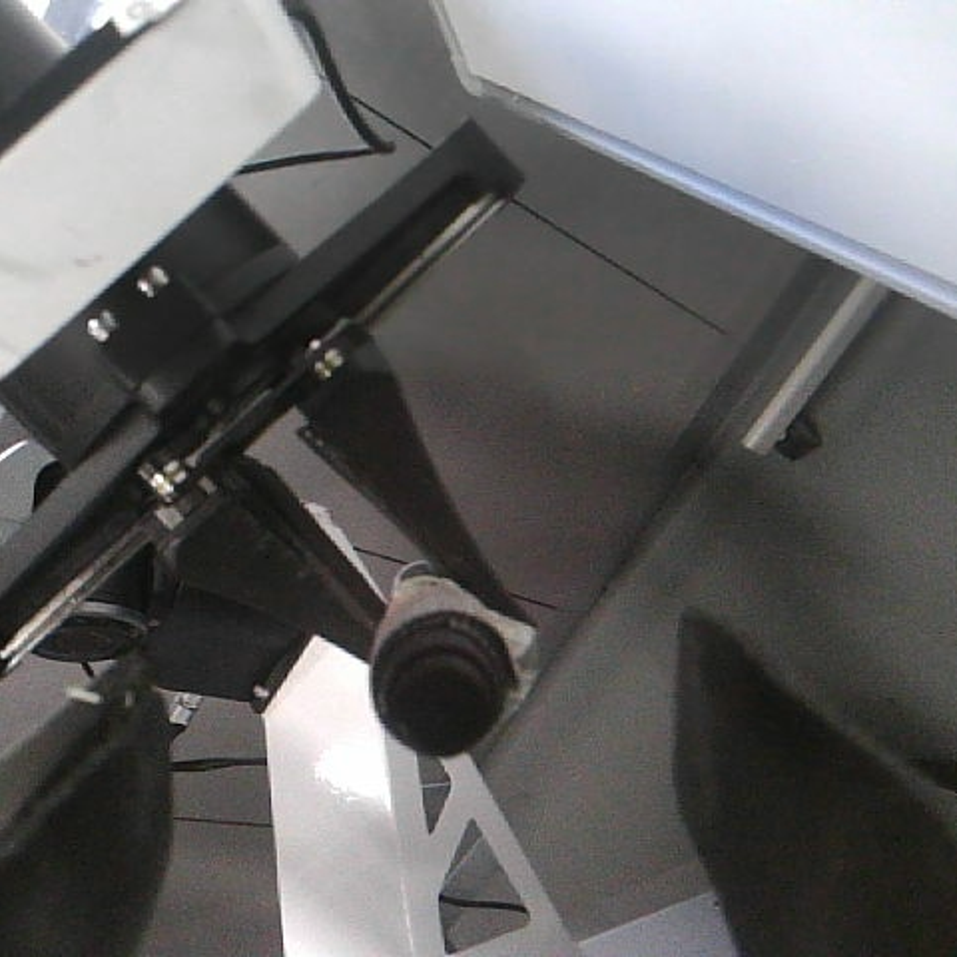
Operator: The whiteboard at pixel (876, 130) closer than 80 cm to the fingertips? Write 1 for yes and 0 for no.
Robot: 1
